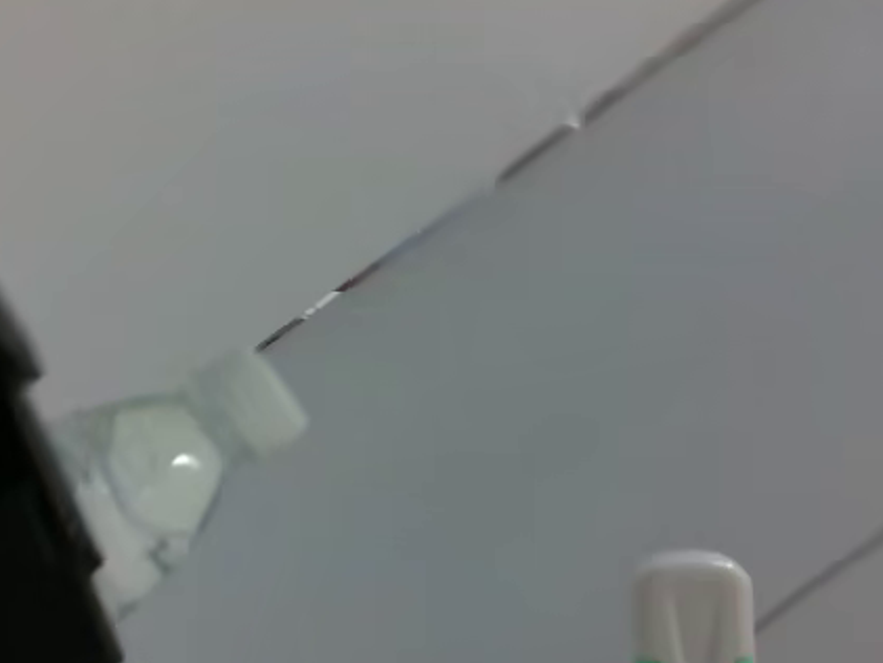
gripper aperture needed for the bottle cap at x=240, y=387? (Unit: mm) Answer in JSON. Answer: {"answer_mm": 19}
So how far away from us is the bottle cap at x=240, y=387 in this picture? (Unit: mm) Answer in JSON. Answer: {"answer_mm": 352}
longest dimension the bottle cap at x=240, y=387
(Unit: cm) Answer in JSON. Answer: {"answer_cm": 3.0}
